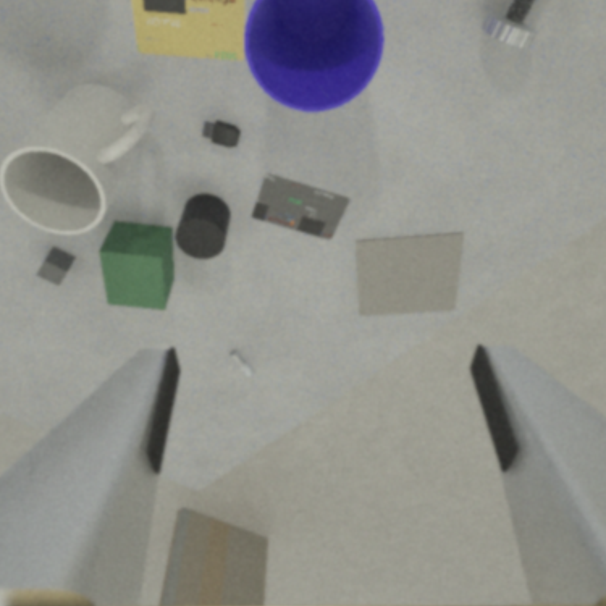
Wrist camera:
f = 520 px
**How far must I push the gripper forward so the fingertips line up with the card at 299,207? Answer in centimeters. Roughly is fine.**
Close to 35 centimeters.

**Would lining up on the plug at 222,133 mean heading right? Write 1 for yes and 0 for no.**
0

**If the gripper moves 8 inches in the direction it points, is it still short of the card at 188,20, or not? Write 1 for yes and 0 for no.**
1

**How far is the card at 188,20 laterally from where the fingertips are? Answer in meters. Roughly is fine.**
Roughly 0.09 meters left.

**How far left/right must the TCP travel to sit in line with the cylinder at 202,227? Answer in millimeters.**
Best guess: 91 millimeters left.

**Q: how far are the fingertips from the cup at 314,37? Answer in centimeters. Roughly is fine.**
It's 35 centimeters.

